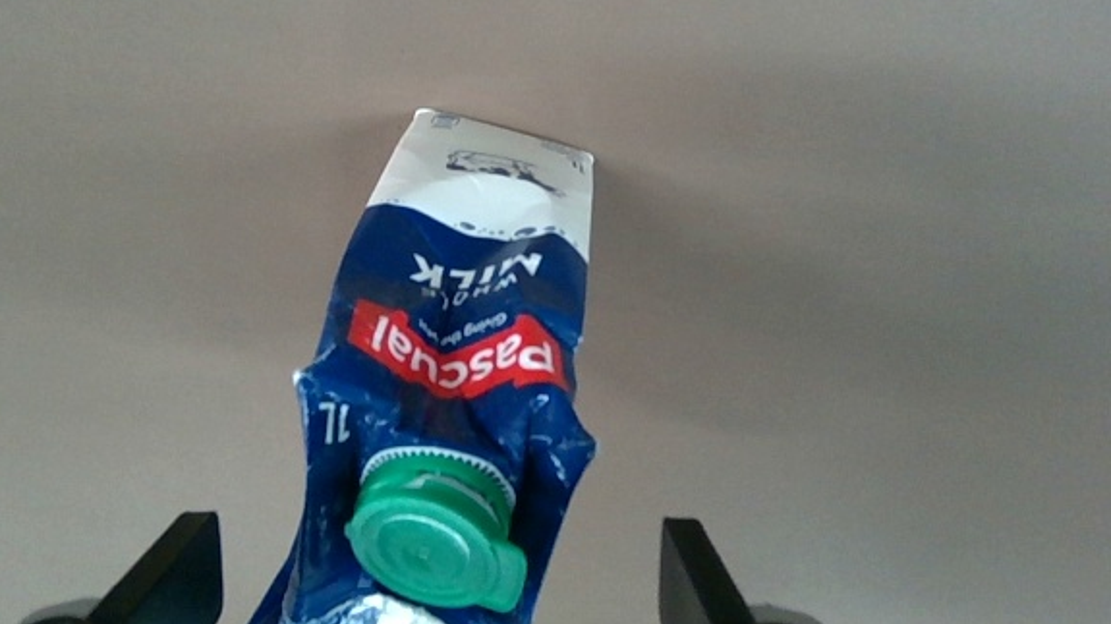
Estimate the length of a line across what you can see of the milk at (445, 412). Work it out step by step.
Real size ≈ 5.9 cm
Edges: (294, 380), (596, 444)
Apparent size = √((596 - 294)² + (444 - 380)²) = 309 px
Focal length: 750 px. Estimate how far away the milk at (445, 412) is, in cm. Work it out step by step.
Distance = focal length · real size / apparent size = 750 · 5.9 / 309 = 14.3 cm
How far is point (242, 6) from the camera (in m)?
0.291
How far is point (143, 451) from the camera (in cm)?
39.9
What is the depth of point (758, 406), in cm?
35.4
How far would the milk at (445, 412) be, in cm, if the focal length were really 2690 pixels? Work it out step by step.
Distance = focal length · real size / apparent size = 2690 · 5.9 / 309 = 51.4 cm
